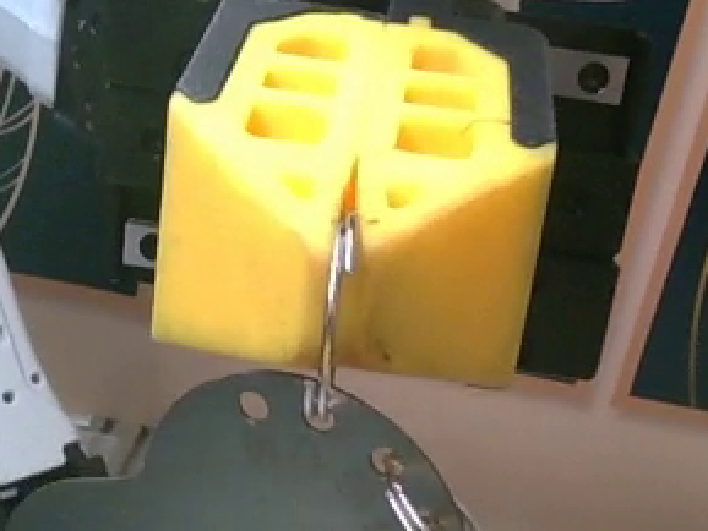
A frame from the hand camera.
> camera to the surface at (211,248) distance pls
Tell me briefly.
I'd estimate 12.0 cm.
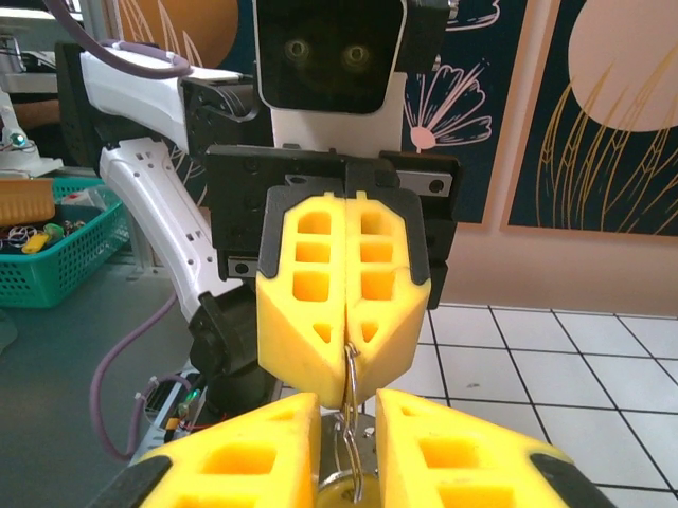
> camera to the surface at (596,252) distance pls
Tell me briefly.
I'd estimate 70.1 cm.
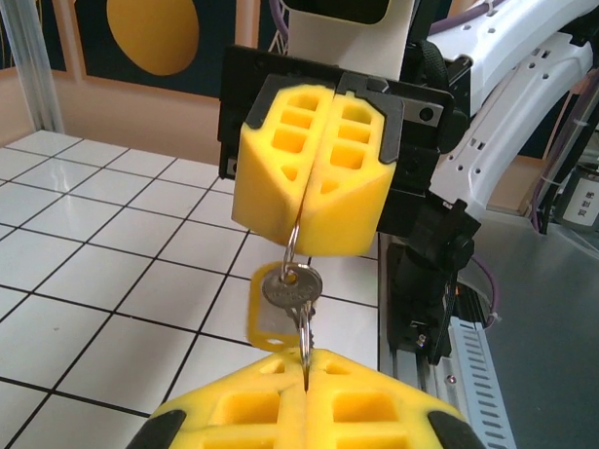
> camera to the surface at (282,233) distance pls
Tell me briefly.
I'd estimate 10.8 cm.
